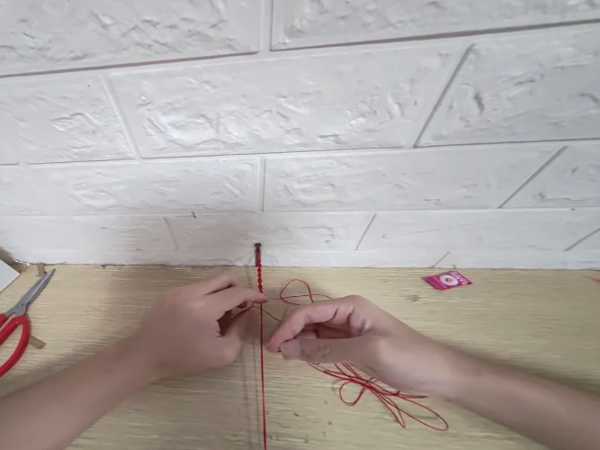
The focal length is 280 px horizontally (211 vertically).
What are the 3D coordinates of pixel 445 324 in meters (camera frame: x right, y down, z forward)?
(0.137, 0.132, 0.327)

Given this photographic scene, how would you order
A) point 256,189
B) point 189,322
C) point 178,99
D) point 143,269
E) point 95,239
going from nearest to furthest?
point 178,99
point 189,322
point 256,189
point 95,239
point 143,269

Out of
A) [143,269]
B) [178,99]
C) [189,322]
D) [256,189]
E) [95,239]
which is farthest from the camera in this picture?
[143,269]

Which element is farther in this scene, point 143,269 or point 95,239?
point 143,269

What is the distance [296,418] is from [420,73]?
32.3 centimetres

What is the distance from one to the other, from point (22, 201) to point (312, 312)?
0.999 feet

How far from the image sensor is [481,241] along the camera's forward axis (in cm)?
35.2

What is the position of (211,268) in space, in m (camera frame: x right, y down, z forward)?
(-0.108, 0.072, 0.340)

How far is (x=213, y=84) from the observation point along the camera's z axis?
0.558 feet

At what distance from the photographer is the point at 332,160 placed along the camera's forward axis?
0.769 ft

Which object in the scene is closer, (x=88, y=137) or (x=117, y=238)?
(x=88, y=137)

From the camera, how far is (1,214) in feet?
0.739

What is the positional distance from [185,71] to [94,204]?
172 mm

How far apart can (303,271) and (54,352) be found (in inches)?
11.61

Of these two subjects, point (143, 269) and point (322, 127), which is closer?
point (322, 127)

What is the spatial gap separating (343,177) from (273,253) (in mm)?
139

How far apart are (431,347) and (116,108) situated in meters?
0.306

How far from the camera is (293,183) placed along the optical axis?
0.247 m

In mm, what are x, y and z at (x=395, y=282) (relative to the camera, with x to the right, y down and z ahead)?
(102, 87, 360)

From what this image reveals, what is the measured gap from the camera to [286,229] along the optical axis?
11.74 inches

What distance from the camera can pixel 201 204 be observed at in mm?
252

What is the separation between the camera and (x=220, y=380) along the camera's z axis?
0.233m

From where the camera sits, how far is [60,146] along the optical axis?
0.585 ft
